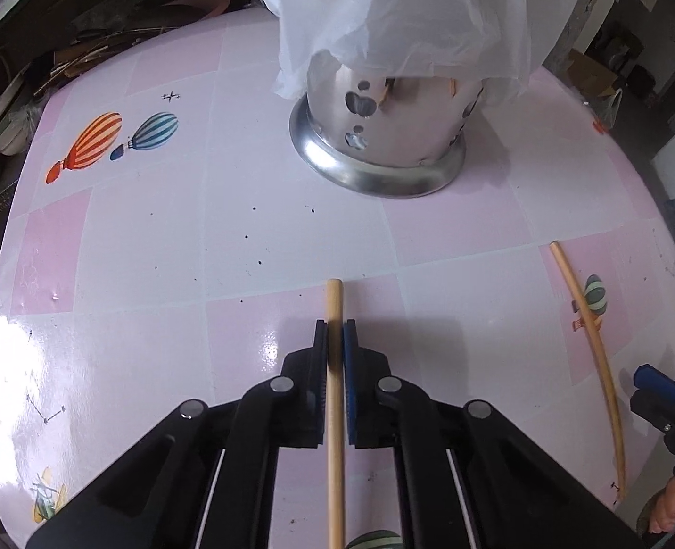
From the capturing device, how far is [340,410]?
0.122 metres

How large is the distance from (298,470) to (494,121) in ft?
0.892

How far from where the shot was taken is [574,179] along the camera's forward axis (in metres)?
0.179

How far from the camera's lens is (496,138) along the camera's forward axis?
0.181 metres

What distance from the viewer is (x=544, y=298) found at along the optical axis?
5.70 inches

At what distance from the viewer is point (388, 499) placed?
0.108m

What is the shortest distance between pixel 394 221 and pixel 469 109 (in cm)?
7.4

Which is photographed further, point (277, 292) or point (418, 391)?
point (277, 292)

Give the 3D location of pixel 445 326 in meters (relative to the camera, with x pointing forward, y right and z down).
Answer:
(0.137, 0.054, 0.026)

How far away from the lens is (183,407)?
0.217 ft

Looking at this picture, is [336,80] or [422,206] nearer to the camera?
[336,80]

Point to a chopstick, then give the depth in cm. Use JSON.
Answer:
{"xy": [334, 428], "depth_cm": 11.8}

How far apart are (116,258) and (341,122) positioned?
15.1cm

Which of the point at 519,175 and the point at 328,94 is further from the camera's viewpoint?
the point at 519,175

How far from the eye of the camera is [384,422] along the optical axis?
0.073m

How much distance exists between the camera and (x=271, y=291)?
138 millimetres

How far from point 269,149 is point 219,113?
2.26 inches

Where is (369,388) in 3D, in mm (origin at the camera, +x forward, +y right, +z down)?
(81, 10, 34)
